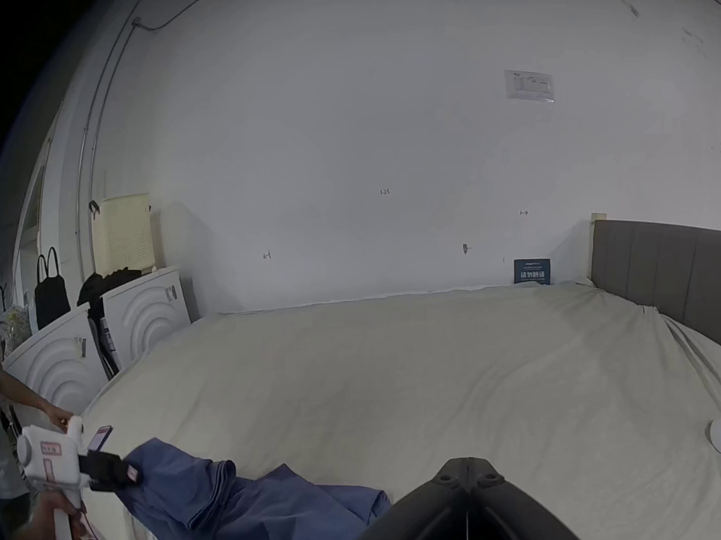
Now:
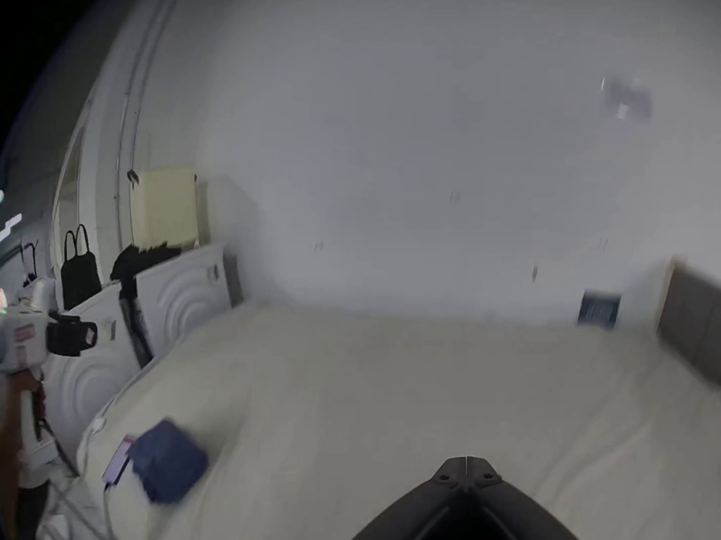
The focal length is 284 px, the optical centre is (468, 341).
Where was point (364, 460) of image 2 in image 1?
[311, 397]
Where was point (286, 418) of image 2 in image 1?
[242, 382]
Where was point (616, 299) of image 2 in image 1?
[546, 263]
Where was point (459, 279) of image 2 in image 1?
[396, 264]
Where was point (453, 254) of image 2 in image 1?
[388, 241]
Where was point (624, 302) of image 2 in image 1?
[554, 264]
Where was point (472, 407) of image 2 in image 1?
[409, 349]
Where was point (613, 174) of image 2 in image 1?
[524, 150]
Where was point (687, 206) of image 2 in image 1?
[599, 168]
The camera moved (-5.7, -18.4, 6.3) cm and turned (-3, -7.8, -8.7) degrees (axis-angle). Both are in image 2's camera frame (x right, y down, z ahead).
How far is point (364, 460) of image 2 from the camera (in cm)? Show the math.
Same point in image 1: (311, 397)
Lens distortion: too large to triangulate
Depth by eye ≈ 48.6 cm
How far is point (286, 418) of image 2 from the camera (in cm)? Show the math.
Same point in image 1: (242, 382)
Lens distortion: too large to triangulate
Depth by eye ≈ 55.1 cm
